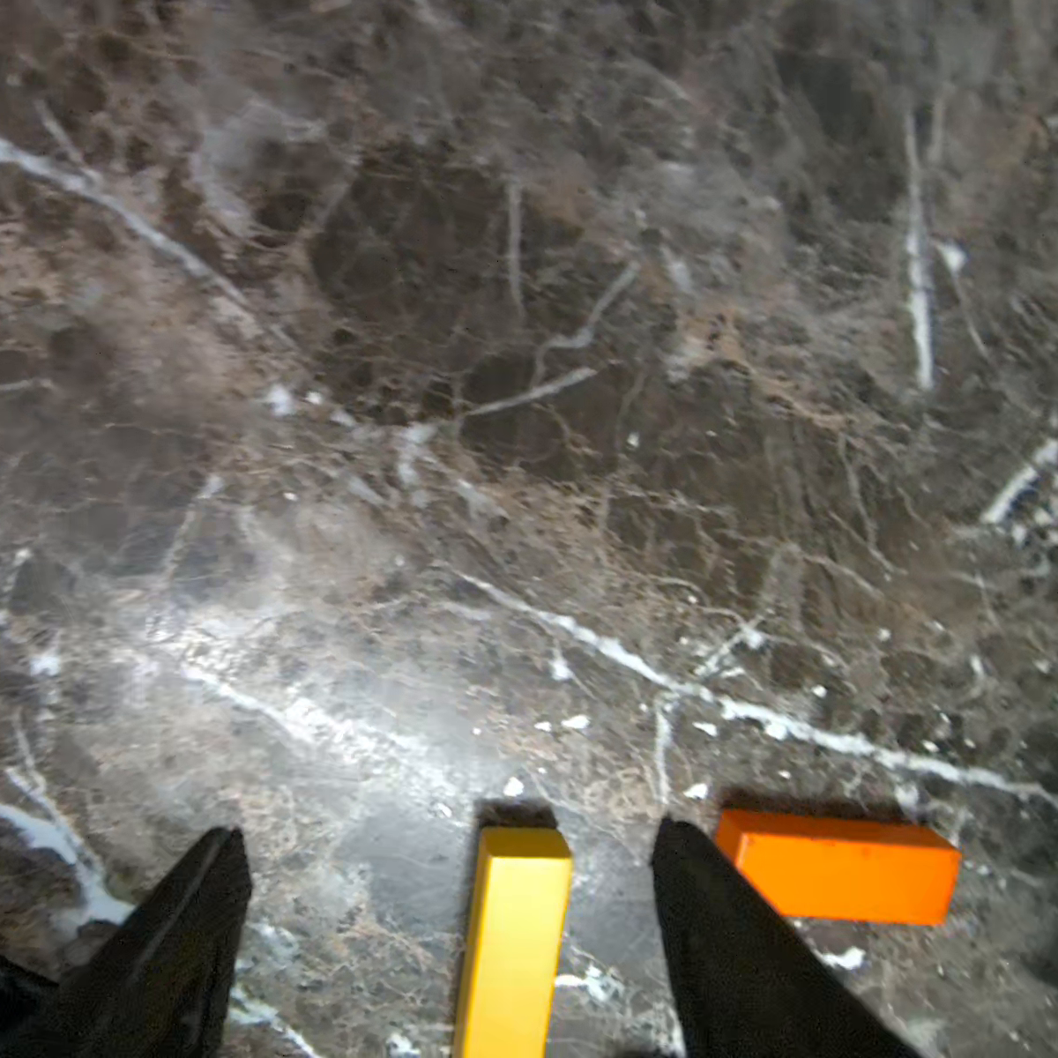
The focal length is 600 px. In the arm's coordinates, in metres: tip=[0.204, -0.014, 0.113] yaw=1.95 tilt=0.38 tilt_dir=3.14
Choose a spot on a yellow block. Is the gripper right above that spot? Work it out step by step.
Yellow block: at (523, 875)
Spot straight below the gripper: (397, 640)
Gap right in the image ~ 0.039 m
Gap up in the image ~ -0.073 m
Image right, in the arm's axes = (cos(yaw), sin(yaw)) = (cos(1.95), sin(1.95)) = (-0.370, 0.929)
Image up, in the arm's axes = (-sin(yaw), cos(yaw)) = (-0.929, -0.370)
Move = gap right * image right + gap up * image up = 0.039 * (-0.370, 0.929) + (-0.073) * (-0.929, -0.370) = (0.053, 0.063) m
Target = tip + move = (0.204, -0.014) + (0.053, 0.063) = (0.257, 0.049) m
Length of the move = sqrt(0.053**2 + 0.063**2) = 0.082 m
Lined up (within 0.02 m)? 0.082 >= 0.02, so no
